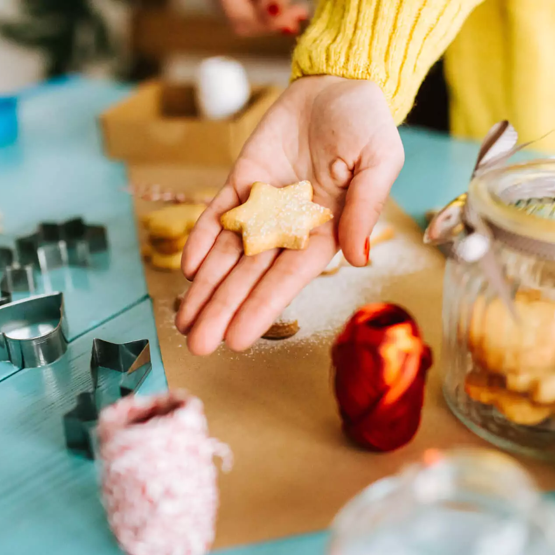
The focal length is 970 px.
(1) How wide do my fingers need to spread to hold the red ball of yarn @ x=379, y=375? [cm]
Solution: about 4.4 centimeters
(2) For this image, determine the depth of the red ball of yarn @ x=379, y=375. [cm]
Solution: about 46.6 centimeters
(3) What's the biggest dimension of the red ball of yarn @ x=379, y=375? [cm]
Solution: about 7.2 centimeters
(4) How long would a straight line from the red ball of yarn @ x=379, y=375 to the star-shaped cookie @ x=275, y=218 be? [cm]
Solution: about 17.7 centimeters
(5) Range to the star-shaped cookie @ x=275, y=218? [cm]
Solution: about 61.0 centimeters
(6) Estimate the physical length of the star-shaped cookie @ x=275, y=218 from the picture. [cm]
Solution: about 6.7 centimeters
